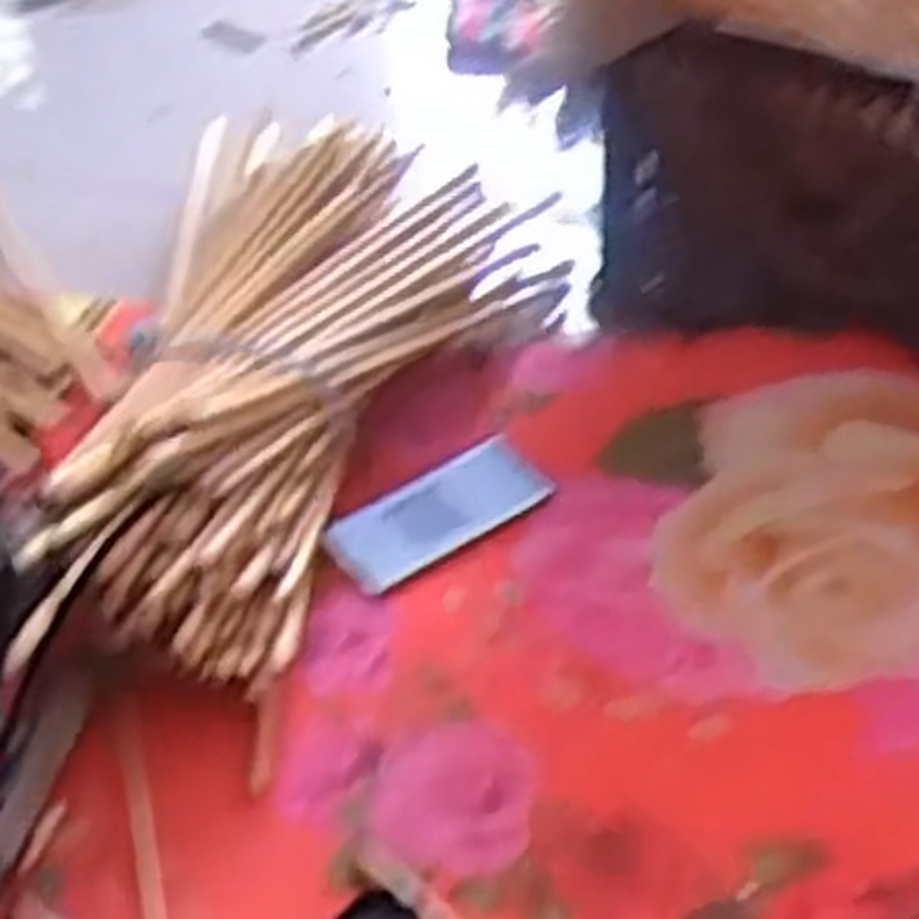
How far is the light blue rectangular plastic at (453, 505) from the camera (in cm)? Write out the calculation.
Edges: (338, 567), (529, 462)
Actual span ≈ 15.0 cm
Span in the image = √((529 - 338)² + (567 - 462)²) = 218 px
Focal length ≈ 1440 px
Depth = focal length · actual span / span in the image = 1440 · 15.0 / 218 = 99.1 cm
